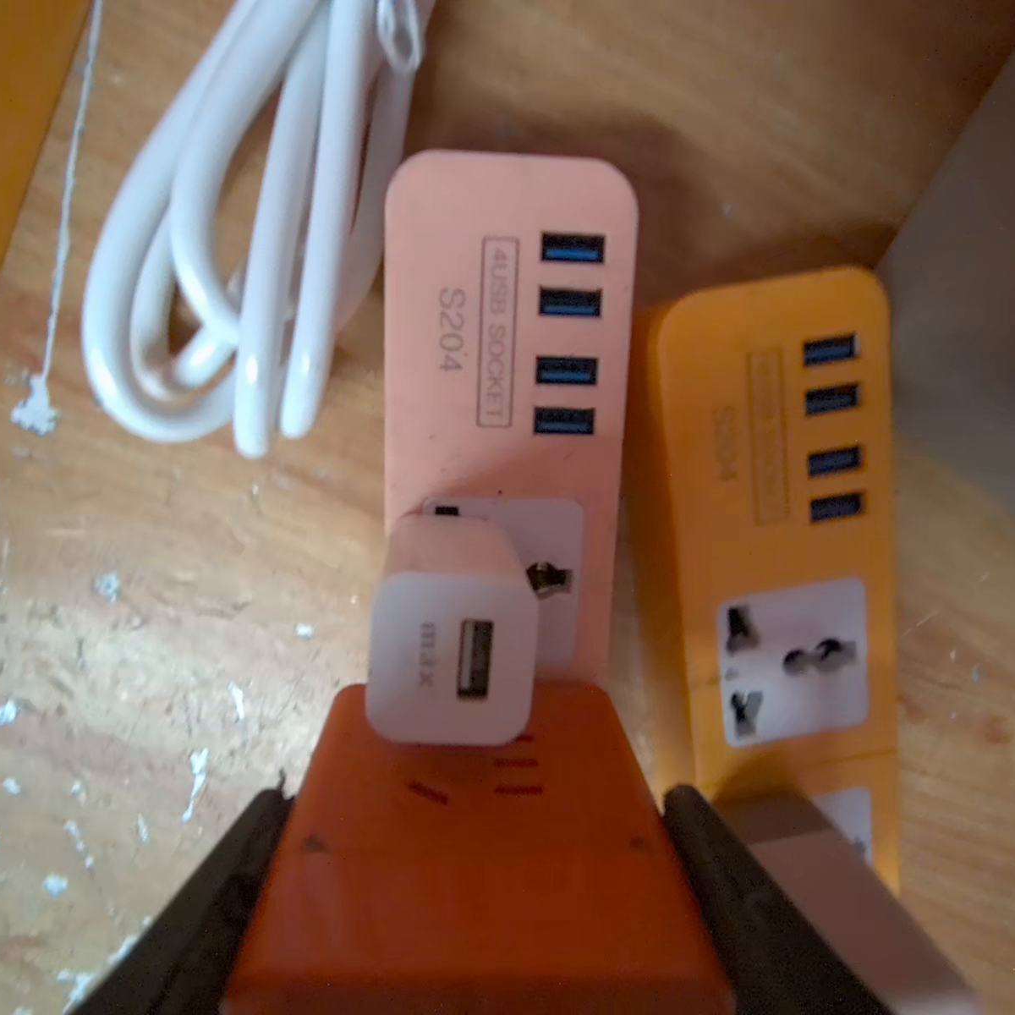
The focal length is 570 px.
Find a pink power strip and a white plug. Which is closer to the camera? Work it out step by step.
Pink power strip: at (509, 238), depth ≈ 11.0 cm
White plug: at (453, 611), depth ≈ 8.5 cm
Depths: 8.5 < 11.0
Closer to the camera: white plug
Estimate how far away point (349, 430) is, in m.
0.14
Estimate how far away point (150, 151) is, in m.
0.10
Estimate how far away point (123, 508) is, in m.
0.14
